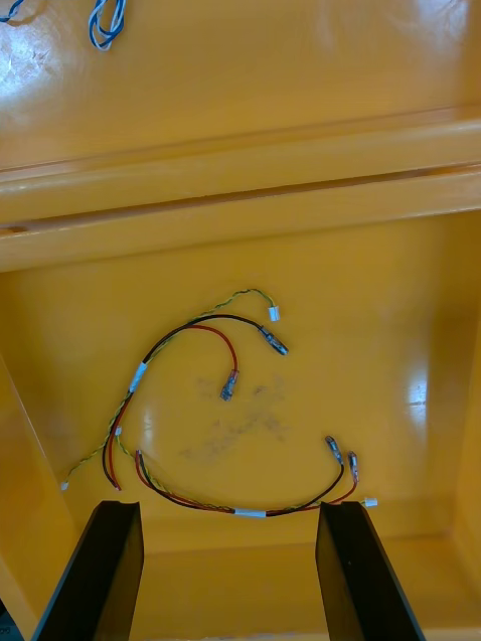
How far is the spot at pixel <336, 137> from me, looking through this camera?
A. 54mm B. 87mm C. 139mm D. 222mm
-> C
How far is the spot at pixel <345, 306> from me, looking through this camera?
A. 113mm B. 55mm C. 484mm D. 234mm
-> D
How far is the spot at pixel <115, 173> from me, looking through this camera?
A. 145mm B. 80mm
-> A
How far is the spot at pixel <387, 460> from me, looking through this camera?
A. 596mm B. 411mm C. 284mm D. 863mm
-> C
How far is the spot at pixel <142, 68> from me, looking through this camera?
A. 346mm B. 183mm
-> B
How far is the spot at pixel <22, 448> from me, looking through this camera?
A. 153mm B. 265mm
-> B
